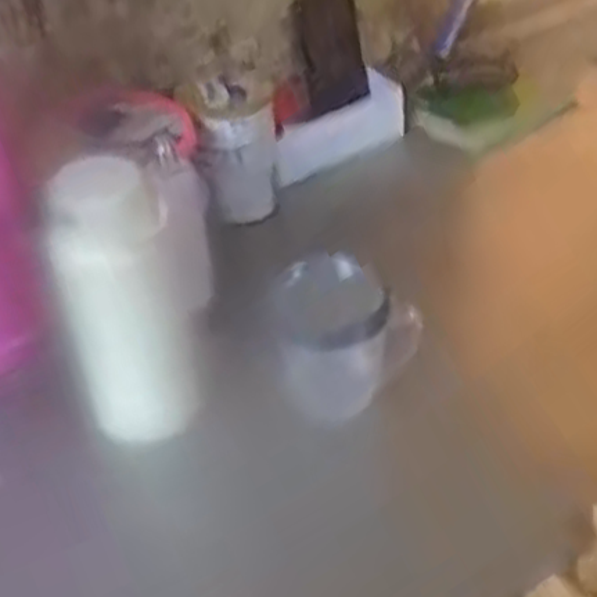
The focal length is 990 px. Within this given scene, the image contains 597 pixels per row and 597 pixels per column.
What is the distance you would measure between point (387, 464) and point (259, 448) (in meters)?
0.107

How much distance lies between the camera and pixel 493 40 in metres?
1.328

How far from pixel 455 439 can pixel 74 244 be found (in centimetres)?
34.5

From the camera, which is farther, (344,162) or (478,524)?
(344,162)

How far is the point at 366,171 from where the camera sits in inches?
44.01

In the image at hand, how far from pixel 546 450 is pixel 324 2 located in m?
0.592

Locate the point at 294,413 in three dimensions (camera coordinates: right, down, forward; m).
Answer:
(-0.003, 0.095, 0.811)

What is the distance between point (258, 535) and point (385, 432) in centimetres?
13.5

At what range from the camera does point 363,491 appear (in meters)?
0.821

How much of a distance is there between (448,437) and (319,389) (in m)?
0.116

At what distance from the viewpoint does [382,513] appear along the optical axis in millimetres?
819

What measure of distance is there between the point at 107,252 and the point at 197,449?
0.180 metres

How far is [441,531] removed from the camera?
0.842 metres

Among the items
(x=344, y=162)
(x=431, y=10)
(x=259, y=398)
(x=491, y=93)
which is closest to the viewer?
(x=259, y=398)

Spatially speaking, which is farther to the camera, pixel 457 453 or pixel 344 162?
pixel 344 162

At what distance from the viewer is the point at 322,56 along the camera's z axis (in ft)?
3.883

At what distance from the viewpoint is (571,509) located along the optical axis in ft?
2.820

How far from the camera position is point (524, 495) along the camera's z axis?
0.846m

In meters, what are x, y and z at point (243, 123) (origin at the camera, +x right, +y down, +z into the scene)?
(-0.053, -0.169, 0.989)

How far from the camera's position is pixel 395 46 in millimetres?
1230

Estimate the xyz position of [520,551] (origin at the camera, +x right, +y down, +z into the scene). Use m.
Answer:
(0.200, 0.228, 0.868)

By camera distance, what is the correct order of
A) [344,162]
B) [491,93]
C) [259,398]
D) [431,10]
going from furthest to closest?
[491,93] → [431,10] → [344,162] → [259,398]
